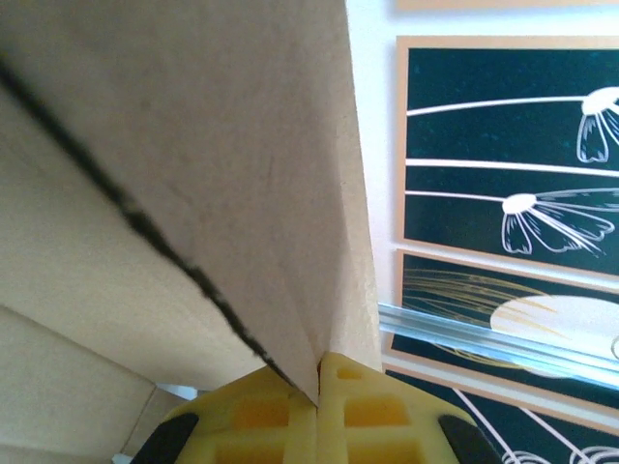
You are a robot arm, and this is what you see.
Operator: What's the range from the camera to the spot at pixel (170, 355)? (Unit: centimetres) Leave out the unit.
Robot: 23.4
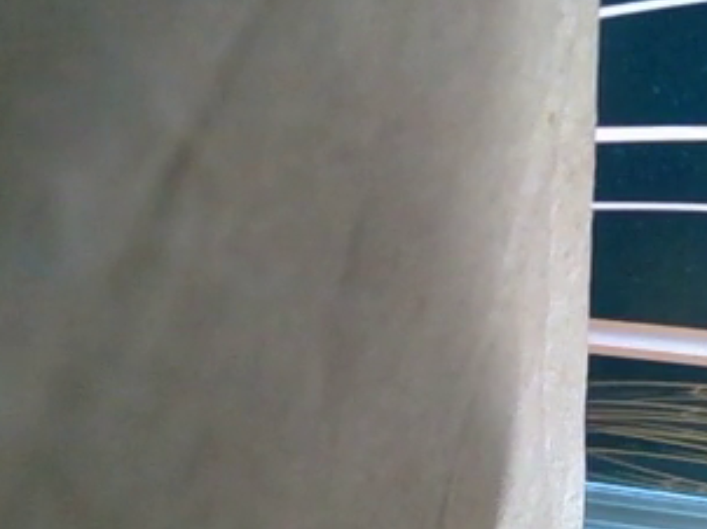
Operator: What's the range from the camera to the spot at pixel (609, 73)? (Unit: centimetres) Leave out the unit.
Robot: 44.1
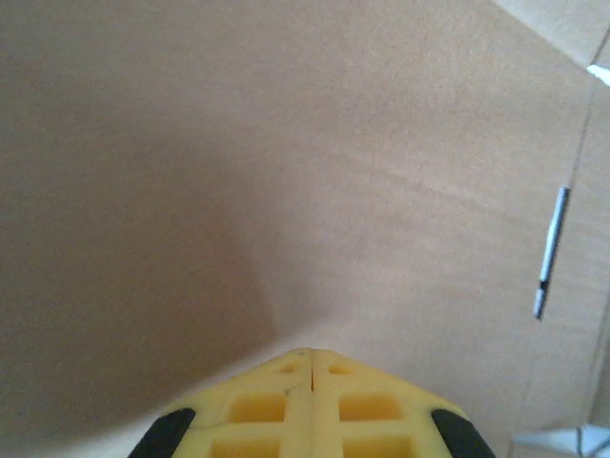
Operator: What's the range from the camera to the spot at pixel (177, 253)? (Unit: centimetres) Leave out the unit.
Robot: 9.4
